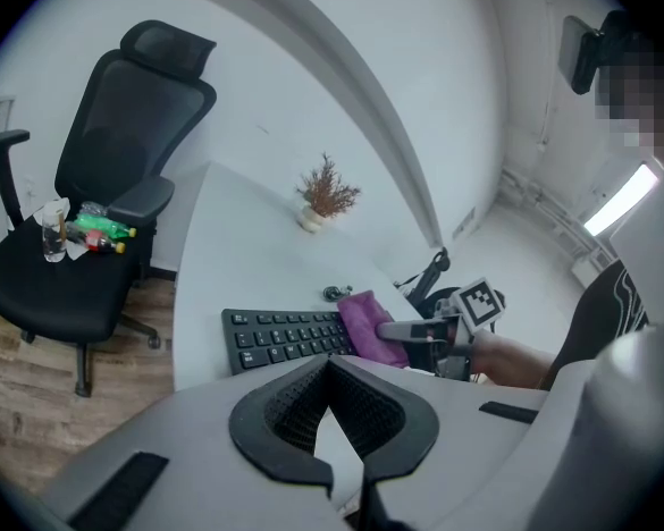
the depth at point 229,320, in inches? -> 5.7 inches
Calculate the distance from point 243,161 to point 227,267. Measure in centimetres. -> 71.3 centimetres
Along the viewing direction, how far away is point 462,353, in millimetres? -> 185 millimetres
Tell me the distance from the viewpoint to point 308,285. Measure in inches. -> 13.3 inches
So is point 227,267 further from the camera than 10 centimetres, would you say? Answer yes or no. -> yes
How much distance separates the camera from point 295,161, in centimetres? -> 80.5 centimetres
